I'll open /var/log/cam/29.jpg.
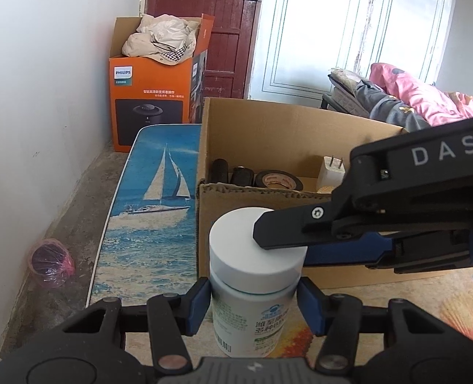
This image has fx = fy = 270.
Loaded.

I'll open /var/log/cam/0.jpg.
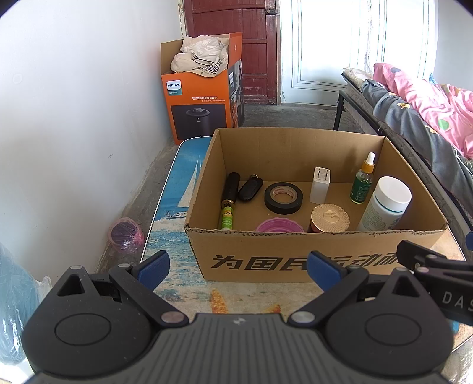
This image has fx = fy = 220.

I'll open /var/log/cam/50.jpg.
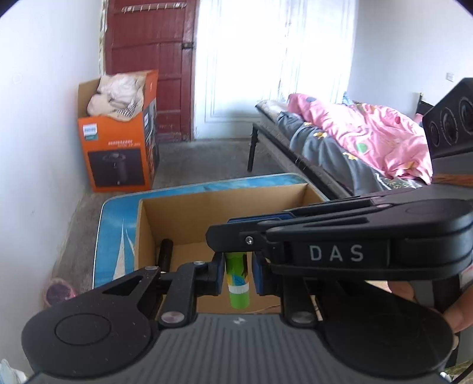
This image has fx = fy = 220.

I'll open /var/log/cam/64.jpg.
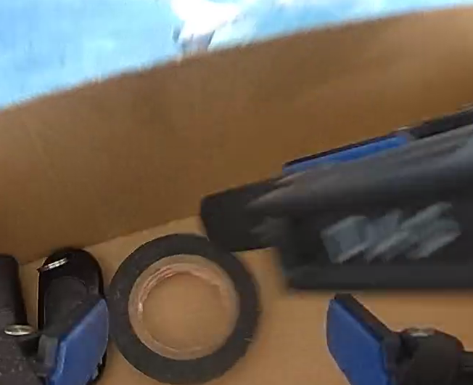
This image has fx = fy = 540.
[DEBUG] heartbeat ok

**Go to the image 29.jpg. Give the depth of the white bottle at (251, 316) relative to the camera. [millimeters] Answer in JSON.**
{"answer_mm": 117}

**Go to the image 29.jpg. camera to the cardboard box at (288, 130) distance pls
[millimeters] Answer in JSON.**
{"answer_mm": 378}

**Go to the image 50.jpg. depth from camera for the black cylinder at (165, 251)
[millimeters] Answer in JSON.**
{"answer_mm": 366}

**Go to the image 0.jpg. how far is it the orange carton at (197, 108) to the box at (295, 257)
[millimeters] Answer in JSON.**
{"answer_mm": 1285}

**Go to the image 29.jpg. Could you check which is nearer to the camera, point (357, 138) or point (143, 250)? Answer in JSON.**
{"answer": "point (143, 250)"}

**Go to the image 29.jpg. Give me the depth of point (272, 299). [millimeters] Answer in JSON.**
{"answer_mm": 113}

